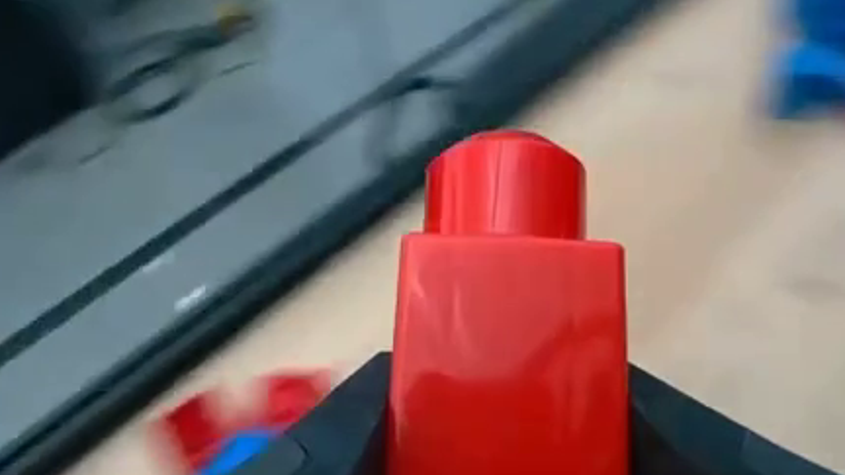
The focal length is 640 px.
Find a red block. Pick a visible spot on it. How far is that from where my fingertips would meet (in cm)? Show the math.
Where the fingertips would meet: pixel (488, 390), depth ≈ 11.0 cm
Red block: pixel (509, 380), depth ≈ 8.3 cm
Ahead = object depth - fingertip depth = 8.3 - 11.0 = -2.7 cm
Right of the fingertips ≈ 0.0 cm
Down from the fingertips ≈ -0.6 cm
Total distance = sqrt(ahead^2 + right^2 + down^2) = sqrt((-2.7)^2 + 0.0^2 + (-0.6)^2) = 2.8 cm
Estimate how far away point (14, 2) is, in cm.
189.4
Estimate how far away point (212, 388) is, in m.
0.32
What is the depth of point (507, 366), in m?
0.08
